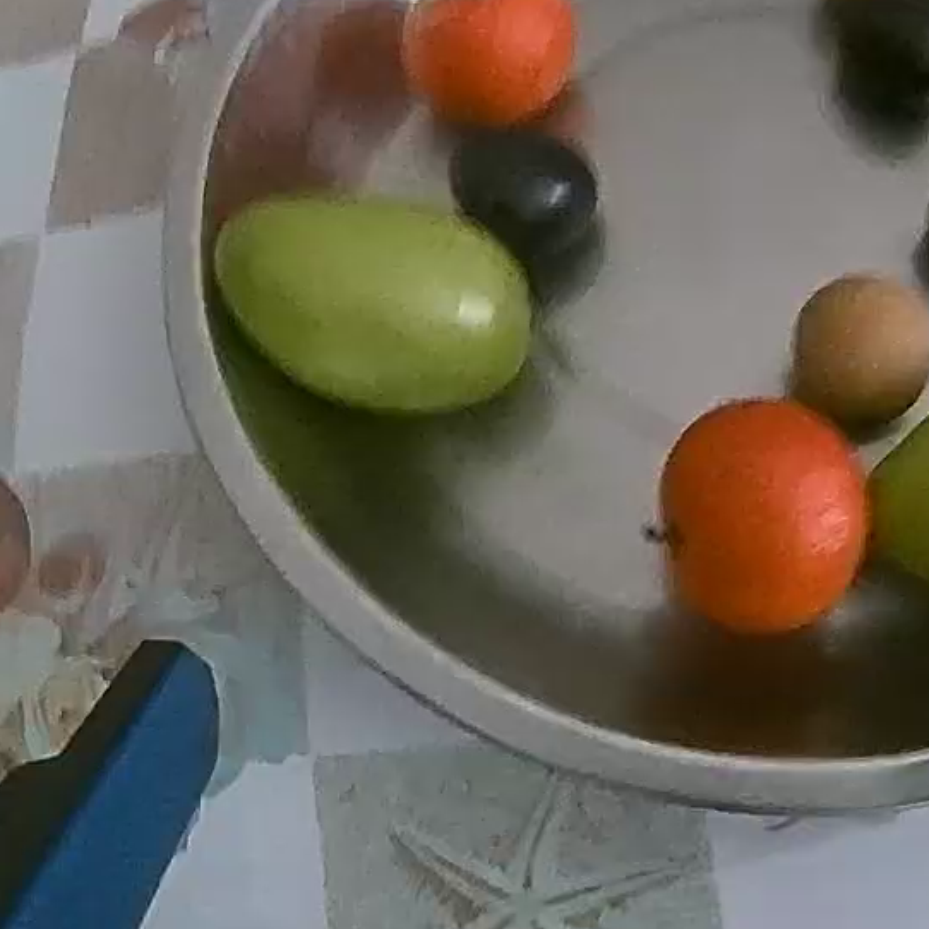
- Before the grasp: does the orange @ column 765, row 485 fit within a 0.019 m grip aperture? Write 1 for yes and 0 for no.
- 0
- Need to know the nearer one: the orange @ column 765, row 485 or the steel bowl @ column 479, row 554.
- Comparing how far the orange @ column 765, row 485 and the steel bowl @ column 479, row 554 are from the camera, the nearer is the orange.
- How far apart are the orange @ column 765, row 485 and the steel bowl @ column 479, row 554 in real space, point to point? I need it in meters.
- The Euclidean distance from the orange @ column 765, row 485 to the steel bowl @ column 479, row 554 measures 0.055 m.
